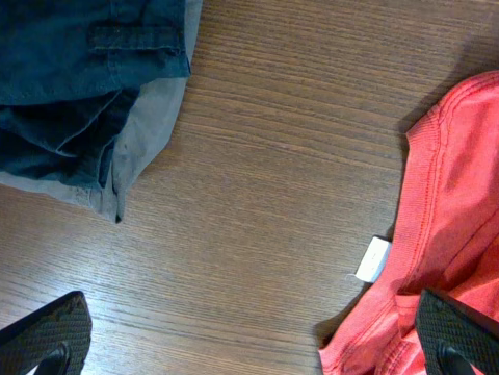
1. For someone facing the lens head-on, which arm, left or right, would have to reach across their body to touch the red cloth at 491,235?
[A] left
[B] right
B
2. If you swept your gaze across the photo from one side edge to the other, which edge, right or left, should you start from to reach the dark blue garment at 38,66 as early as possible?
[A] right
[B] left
B
